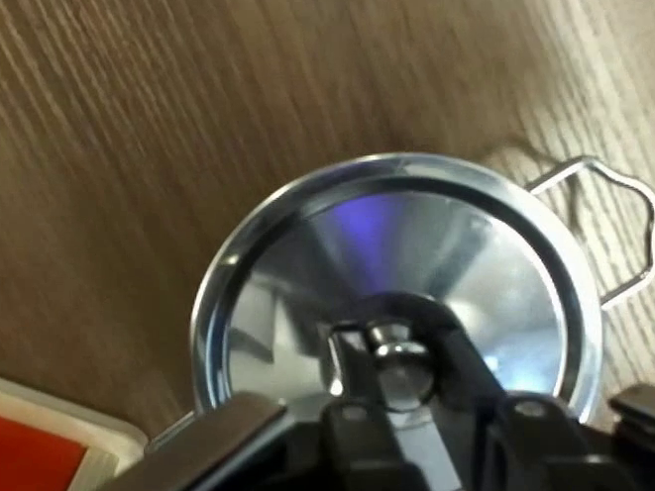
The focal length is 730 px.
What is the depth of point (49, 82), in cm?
19.7
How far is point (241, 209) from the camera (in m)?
0.205
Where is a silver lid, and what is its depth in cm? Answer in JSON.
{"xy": [416, 225], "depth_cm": 18.5}
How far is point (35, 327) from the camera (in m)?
0.217
